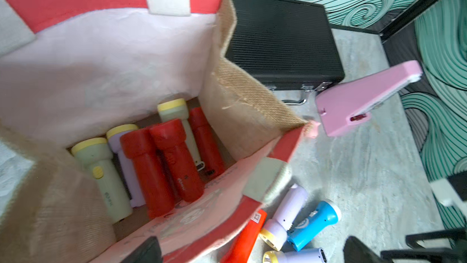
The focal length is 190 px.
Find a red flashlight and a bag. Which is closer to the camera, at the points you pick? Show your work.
Red flashlight: at (137, 142), depth ≈ 26.7 cm
Bag: at (101, 44), depth ≈ 19.3 cm
Comparison: 19.3 < 26.7
Closer to the camera: bag
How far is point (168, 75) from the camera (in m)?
0.282
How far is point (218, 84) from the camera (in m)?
0.194
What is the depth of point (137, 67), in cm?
24.4
